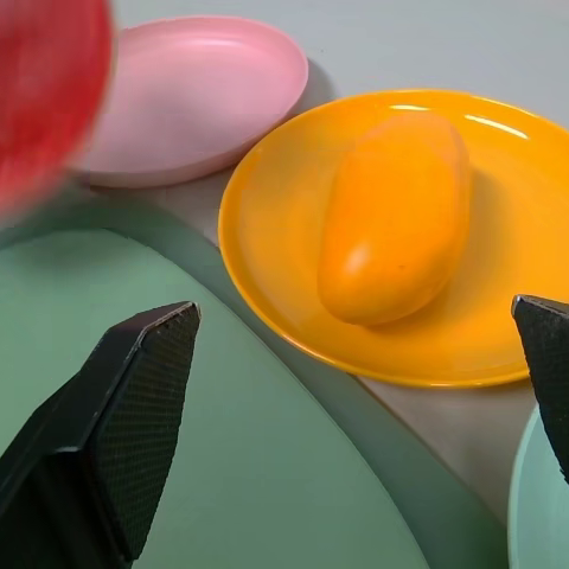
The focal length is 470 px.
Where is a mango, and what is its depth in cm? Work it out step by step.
Position in the image: (396, 213)
Edges: (325, 210), (469, 227)
Size in pixels = sqrt((469 - 325)**2 + (227 - 210)**2) = 145 px
Physical size ~ 6.0 cm
Distance = focal length * physical size / size in pixels = 470 * 6.0 / 145 = 19.4 cm
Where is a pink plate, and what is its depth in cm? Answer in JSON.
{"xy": [206, 94], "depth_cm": 33.5}
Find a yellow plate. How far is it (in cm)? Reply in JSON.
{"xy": [555, 225], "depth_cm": 22.8}
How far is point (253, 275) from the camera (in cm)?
21.6
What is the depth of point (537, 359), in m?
0.093
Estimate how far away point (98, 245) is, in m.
0.248
